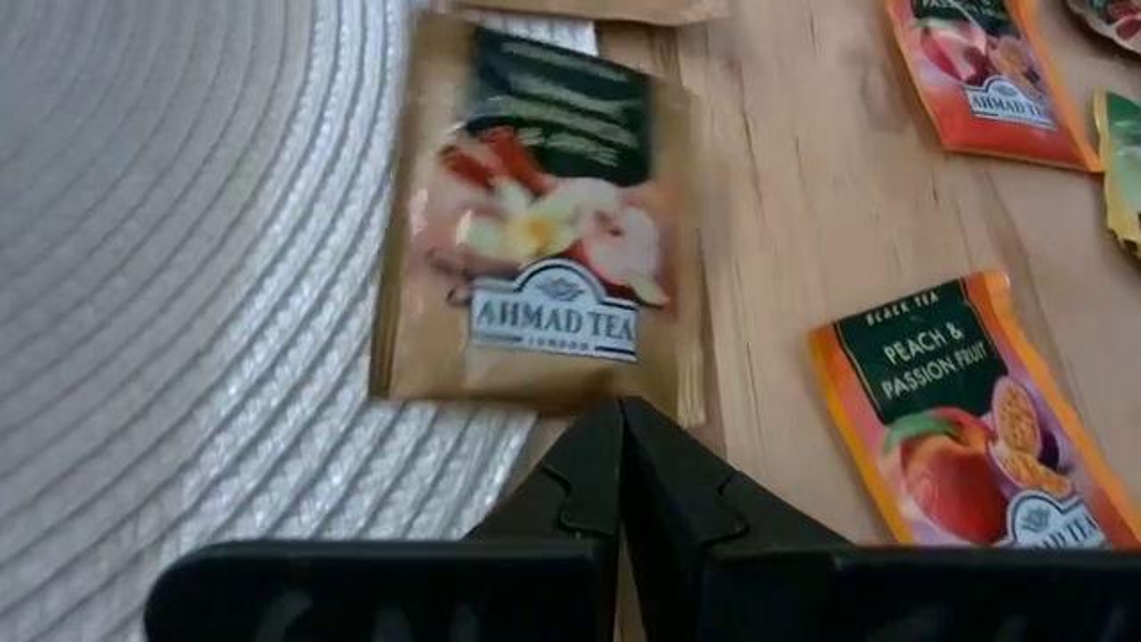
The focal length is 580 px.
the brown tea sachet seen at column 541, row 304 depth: 10.7 centimeters.
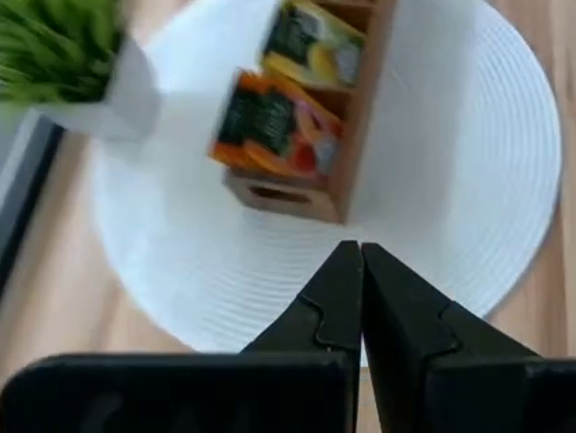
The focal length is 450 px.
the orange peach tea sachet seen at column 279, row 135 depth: 29.3 centimeters.
